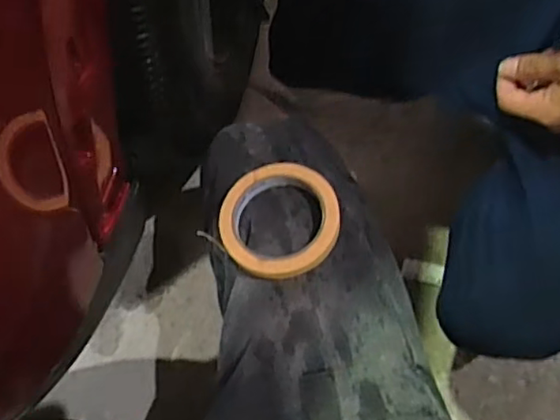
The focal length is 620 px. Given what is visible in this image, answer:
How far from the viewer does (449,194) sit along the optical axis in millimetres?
813

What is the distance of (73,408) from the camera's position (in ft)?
2.639

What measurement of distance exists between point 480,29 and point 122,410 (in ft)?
2.053

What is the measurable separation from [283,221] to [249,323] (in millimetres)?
95

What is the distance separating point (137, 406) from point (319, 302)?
16.00 inches

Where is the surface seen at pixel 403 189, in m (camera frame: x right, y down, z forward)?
(0.174, -0.030, 0.882)

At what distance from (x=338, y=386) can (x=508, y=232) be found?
0.228 m

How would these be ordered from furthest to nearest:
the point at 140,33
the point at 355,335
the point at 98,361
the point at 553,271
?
the point at 98,361, the point at 553,271, the point at 355,335, the point at 140,33

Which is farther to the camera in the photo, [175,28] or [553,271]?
[553,271]

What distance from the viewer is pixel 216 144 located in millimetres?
623

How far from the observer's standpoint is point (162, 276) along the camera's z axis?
0.841 metres

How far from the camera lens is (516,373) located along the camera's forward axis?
0.812m

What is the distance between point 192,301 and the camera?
2.716 feet

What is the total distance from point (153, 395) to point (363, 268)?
40.9cm

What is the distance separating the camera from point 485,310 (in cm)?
60.7

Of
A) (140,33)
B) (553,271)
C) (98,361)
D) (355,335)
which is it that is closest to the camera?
(140,33)

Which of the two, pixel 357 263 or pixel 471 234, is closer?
pixel 357 263

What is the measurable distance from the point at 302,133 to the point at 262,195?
0.291 feet

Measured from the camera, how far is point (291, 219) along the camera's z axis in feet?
1.825

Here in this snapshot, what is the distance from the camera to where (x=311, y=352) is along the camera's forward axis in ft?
1.661

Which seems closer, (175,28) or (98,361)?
(175,28)

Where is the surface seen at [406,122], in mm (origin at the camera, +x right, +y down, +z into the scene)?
(173, -119, 854)

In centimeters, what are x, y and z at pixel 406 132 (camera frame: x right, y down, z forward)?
(17.3, -10.7, 85.8)
